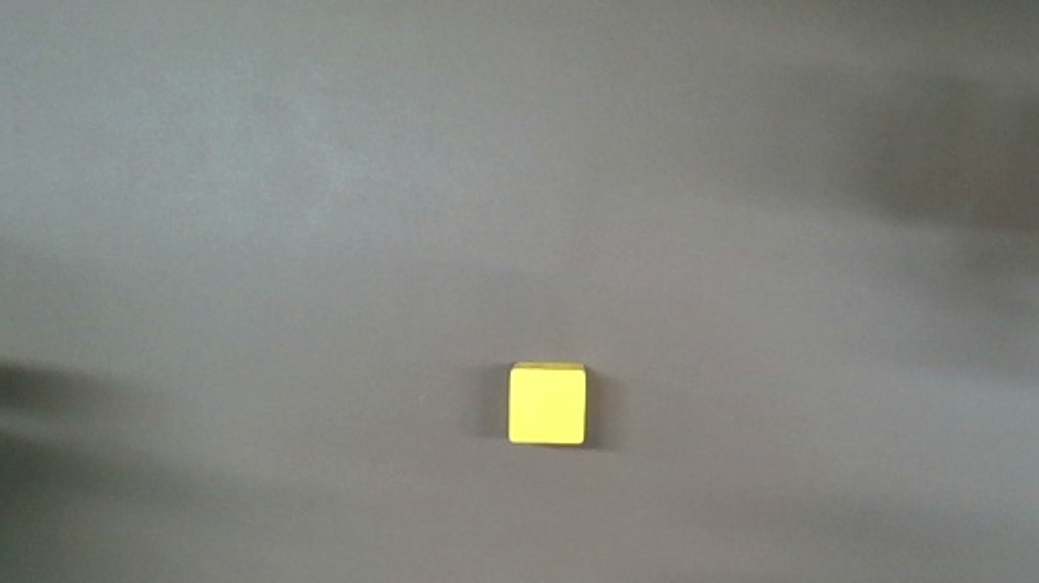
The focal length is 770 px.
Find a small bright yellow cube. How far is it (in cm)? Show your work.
Position in the image: (549, 406)
Edge pixels: (548, 363), (548, 446)
Size in pixels = 446 - 363 = 83 px
Physical size: about 5.4 cm
Depth = focal length * physical size / size in pixels = 770 * 5.4 / 83 = 50.1 cm
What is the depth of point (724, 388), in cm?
54.0
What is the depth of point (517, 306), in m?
0.536
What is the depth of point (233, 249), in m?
0.537
